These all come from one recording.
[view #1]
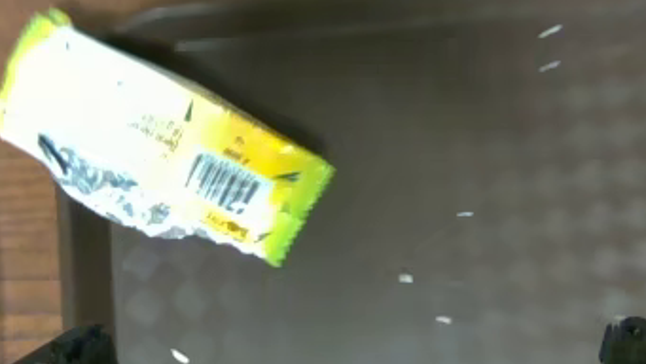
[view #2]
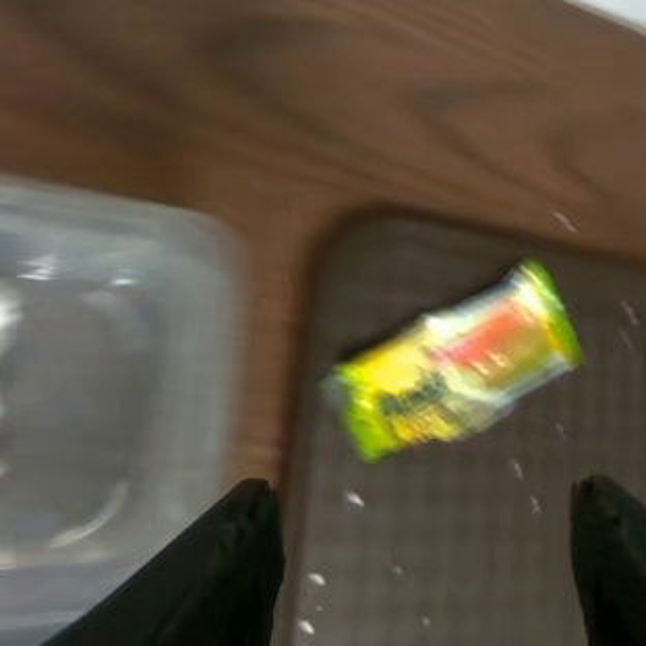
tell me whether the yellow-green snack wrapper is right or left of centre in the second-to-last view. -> Left.
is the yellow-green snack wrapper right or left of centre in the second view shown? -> Right.
